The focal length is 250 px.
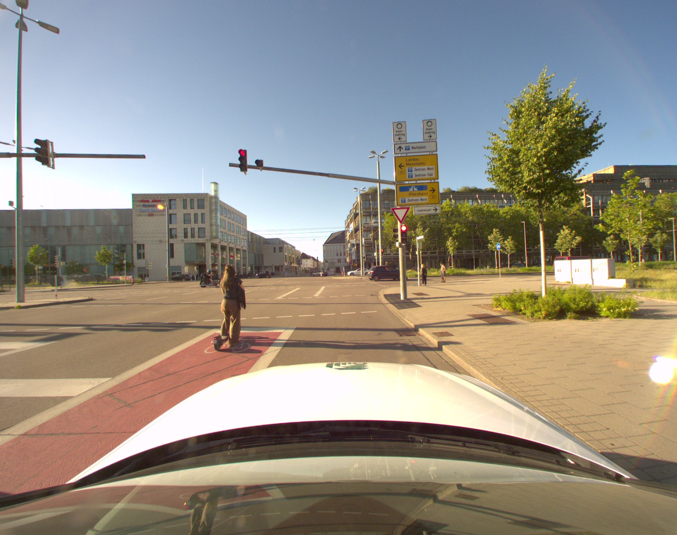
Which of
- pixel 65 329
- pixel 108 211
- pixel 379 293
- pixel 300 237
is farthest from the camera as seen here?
pixel 108 211

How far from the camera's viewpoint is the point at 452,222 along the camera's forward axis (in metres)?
61.6

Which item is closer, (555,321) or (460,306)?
(555,321)

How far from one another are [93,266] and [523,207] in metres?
82.6

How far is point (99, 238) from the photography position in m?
59.7

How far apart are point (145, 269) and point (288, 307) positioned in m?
62.9

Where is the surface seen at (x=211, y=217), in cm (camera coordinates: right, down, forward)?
(-3229, -1185, 6222)

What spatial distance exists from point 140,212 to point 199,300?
6477cm

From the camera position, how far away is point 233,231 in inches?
3030

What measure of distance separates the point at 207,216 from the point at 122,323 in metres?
62.2

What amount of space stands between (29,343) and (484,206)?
68748 mm

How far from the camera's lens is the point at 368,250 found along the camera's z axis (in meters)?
72.5

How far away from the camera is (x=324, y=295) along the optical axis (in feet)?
44.8

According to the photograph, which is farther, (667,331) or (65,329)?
(65,329)

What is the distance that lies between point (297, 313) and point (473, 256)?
7021 centimetres

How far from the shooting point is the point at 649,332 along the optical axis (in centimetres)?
464

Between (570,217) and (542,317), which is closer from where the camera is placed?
(542,317)

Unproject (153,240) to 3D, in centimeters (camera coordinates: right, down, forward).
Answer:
(-4544, -611, 6057)

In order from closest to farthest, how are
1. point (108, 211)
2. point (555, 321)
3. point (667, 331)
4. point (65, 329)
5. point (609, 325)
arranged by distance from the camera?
point (667, 331) → point (609, 325) → point (555, 321) → point (65, 329) → point (108, 211)

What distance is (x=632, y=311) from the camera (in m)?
6.40

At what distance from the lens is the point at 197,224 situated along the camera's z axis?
6149 centimetres

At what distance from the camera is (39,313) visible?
30.8 feet

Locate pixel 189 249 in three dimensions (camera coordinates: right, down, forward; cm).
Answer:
(-3722, -403, 6134)
